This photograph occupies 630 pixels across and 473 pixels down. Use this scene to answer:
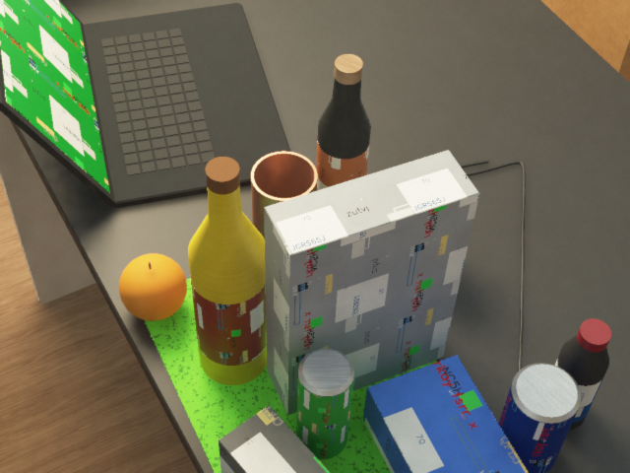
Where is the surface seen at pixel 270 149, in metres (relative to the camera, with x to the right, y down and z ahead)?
(-0.057, -0.111, 1.337)

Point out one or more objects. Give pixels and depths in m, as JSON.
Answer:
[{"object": "bottle", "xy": [228, 282], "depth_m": 0.983}]

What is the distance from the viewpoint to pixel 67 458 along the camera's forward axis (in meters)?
1.799

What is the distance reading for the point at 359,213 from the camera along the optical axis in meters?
0.924

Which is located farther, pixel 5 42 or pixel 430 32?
pixel 430 32

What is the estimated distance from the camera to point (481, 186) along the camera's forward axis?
52.05 inches

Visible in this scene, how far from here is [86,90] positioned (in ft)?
4.477

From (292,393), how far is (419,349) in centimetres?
14.7

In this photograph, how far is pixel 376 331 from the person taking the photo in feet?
3.449

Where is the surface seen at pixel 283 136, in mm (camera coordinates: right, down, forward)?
(-41, -129, 1352)

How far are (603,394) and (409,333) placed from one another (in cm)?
23.2

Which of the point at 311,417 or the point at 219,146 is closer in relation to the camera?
the point at 311,417

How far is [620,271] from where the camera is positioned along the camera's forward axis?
4.076 ft

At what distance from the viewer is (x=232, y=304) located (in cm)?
101.2

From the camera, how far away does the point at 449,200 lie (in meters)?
0.937

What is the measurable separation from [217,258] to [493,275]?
40.0 centimetres

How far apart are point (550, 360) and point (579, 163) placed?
0.311m

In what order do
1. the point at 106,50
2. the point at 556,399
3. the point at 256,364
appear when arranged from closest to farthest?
the point at 556,399 → the point at 256,364 → the point at 106,50
